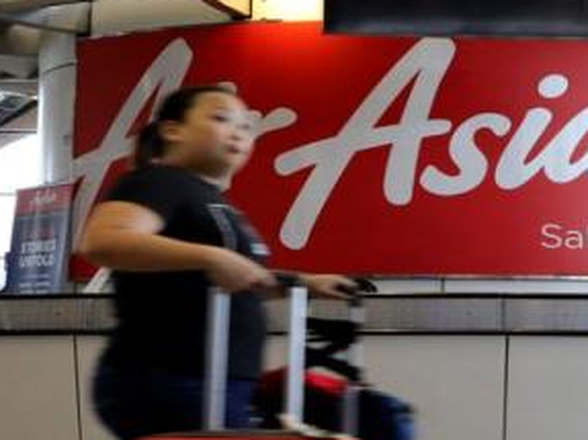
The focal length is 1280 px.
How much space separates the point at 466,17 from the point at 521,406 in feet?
9.05

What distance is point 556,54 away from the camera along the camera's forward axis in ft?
28.4

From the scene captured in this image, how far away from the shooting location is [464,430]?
574 cm

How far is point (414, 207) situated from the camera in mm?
8556

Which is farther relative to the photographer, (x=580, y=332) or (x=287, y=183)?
(x=287, y=183)

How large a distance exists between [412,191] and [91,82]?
2.54m

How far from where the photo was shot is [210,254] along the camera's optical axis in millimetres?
2268

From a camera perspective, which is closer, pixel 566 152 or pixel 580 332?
pixel 580 332

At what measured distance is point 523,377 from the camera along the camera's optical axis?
5.71 metres

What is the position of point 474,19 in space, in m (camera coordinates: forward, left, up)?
(7.56, -1.07, 1.20)

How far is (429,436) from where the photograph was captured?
226 inches

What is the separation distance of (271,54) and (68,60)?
1.70m

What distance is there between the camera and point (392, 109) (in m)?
8.64

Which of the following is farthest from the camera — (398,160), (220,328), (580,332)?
(398,160)

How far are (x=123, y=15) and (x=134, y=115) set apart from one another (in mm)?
811

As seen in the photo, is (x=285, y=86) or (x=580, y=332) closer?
(x=580, y=332)

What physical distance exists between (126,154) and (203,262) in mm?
6888

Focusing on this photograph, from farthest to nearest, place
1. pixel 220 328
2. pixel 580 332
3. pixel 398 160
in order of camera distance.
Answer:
pixel 398 160
pixel 580 332
pixel 220 328

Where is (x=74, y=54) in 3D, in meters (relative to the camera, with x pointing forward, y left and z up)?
(9.62, 1.61, 1.22)

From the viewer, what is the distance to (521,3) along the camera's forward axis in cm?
753

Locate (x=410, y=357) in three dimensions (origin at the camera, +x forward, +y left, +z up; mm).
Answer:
(5761, -525, -618)

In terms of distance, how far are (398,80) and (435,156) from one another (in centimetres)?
58

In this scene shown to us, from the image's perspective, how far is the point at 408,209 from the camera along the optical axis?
337 inches
